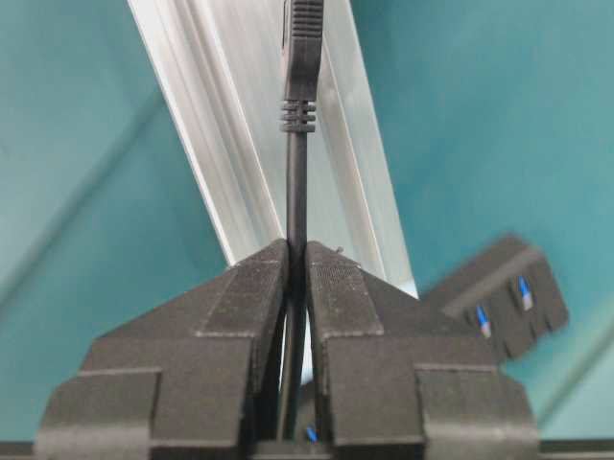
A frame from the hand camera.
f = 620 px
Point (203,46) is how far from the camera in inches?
roughly 7.1 inches
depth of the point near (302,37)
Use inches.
roughly 5.7 inches
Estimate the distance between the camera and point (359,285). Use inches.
roughly 4.5 inches
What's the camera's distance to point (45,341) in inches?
roughly 8.9 inches
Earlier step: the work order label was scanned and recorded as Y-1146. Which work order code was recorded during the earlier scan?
Y-1146
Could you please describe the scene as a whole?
Two dark, stepped gripper fingers meet near the bottom of the view, with a thin black cable running vertically between them. Behind them, a pale, elongated object with lengthwise ridges lies diagonally across a teal surface. A blurred dark block with small blue parts is visible toward the right.
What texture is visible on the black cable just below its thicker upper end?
It has a series of raised ridges, resembling a strain relief.
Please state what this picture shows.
The picture shows a dark gripper holding a black cable above a teal surface, with a pale, elongated ridged object and a dark block bearing blue parts in the blurred background.
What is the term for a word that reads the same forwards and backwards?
Such a word is called a palindrome.
